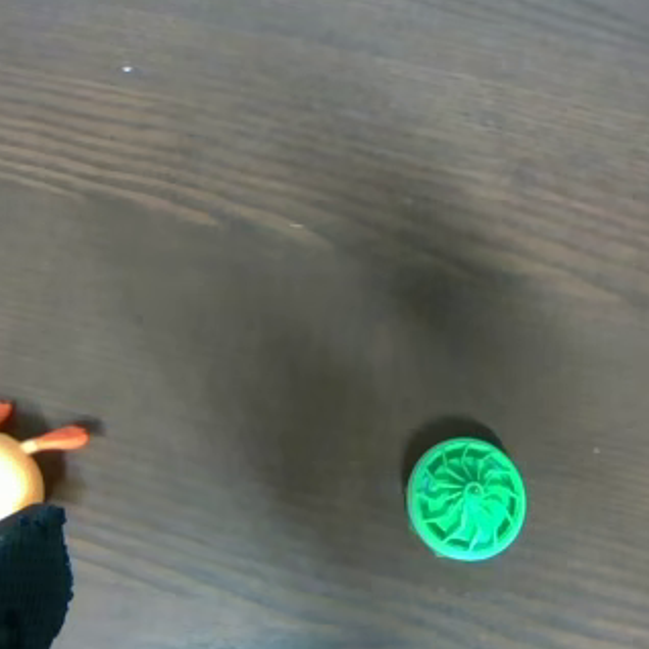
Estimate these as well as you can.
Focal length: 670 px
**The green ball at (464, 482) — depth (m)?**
0.29 meters.

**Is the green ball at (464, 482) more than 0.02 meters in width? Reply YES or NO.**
YES.

